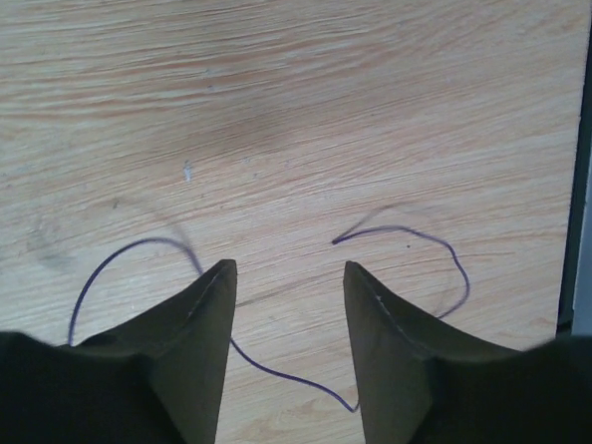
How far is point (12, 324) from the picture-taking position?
7.44 inches

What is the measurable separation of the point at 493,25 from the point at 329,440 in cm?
28.2

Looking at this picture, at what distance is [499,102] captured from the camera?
0.219 metres

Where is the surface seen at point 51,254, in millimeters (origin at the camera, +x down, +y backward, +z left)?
(15, -183, 114)

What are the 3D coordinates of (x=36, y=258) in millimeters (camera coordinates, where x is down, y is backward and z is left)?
(17, -181, 120)

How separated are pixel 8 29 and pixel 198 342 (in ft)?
0.482

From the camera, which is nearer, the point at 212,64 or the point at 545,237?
the point at 212,64

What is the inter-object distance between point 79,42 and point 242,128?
74 millimetres

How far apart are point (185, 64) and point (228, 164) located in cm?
4.8

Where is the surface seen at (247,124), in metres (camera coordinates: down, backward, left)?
(-0.046, -0.186, 0.023)

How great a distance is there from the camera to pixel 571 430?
33 millimetres

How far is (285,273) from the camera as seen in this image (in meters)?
0.220

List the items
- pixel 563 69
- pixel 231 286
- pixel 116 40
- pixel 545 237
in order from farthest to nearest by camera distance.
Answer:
pixel 545 237 → pixel 563 69 → pixel 116 40 → pixel 231 286

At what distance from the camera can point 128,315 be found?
20.3 centimetres

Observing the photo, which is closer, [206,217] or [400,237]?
[206,217]

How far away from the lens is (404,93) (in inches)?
7.94

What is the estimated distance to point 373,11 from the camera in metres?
0.183

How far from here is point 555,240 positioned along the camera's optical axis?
272mm

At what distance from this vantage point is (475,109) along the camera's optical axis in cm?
21.6

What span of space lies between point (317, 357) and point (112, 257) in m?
0.136

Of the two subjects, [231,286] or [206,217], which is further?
[206,217]

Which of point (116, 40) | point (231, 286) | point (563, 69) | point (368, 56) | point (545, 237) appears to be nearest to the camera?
point (231, 286)

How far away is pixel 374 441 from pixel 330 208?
0.134 m
